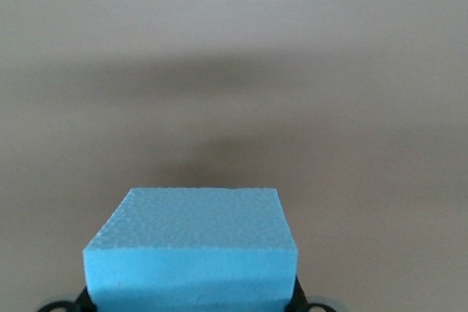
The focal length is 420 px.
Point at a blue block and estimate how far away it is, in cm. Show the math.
Pixel: (190, 266)
Opposite edges: (85, 277), (294, 277)
Apparent size = 294 − 85 = 209 px
Physical size ≈ 5.8 cm
Depth = focal length × physical size ÷ apparent size = 420 × 5.8 ÷ 209 = 11.7 cm
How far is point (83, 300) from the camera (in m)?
0.122
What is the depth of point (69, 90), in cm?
30.0
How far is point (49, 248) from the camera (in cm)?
33.4
